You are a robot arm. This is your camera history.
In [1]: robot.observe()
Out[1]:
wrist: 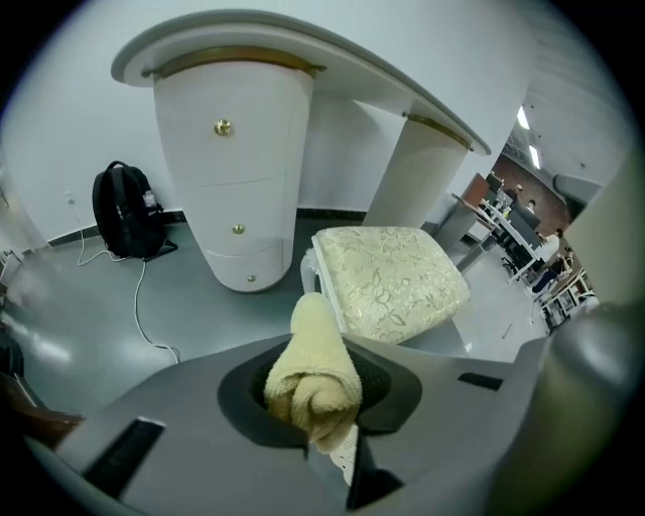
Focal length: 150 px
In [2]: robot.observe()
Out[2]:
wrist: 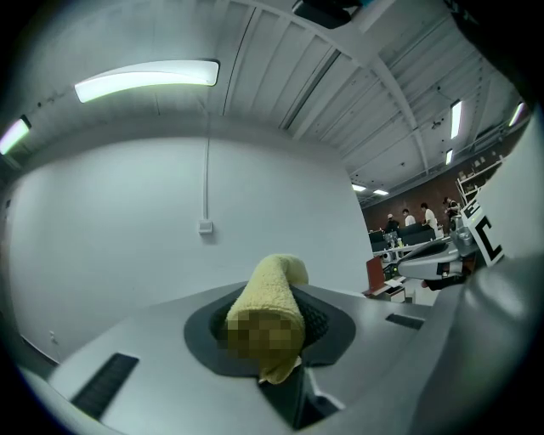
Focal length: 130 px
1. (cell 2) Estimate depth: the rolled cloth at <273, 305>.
~6.4 centimeters.
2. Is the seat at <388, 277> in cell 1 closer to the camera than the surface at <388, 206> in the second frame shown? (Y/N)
Y.
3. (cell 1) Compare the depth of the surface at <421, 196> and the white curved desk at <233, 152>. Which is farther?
The surface at <421, 196>.
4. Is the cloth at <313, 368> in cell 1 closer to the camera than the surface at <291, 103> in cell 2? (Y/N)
Y.
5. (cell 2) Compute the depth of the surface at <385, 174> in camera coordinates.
~295.2 centimeters.
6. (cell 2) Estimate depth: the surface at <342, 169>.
~170.9 centimeters.
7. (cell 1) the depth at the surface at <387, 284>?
~24.0 centimeters.
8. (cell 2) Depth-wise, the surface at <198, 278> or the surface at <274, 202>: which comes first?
The surface at <198, 278>.
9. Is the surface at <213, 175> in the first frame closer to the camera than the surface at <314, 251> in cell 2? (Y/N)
Y.
